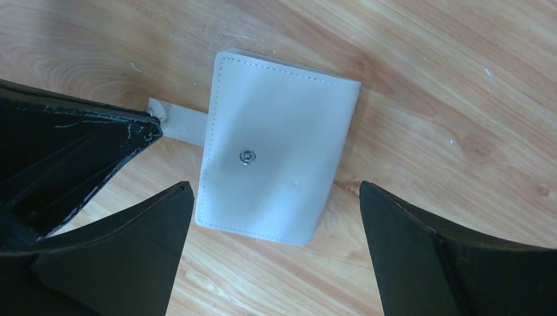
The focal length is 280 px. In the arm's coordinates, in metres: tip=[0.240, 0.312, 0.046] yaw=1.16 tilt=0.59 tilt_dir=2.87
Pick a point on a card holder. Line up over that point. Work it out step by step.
Card holder: at (281, 108)
Spot straight below the gripper: (268, 179)
Gap right in the picture ≈ 0.008 m
Gap up in the picture ≈ 0.042 m
Picture right, in the arm's axes = (cos(yaw), sin(yaw)) = (cos(1.16), sin(1.16)) = (0.399, 0.917)
Picture up, in the arm's axes = (-sin(yaw), cos(yaw)) = (-0.917, 0.399)
Move = gap right × picture right + gap up × picture up = 0.008 × (0.399, 0.917) + 0.042 × (-0.917, 0.399) = (-0.035, 0.024) m
Target = tip + move = (0.240, 0.312) + (-0.035, 0.024) = (0.205, 0.336) m
Distance to move = √((-0.035)² + 0.024²) = 0.042 m
Lined up already (within 0.02 m)? 0.042 ≥ 0.02, so no
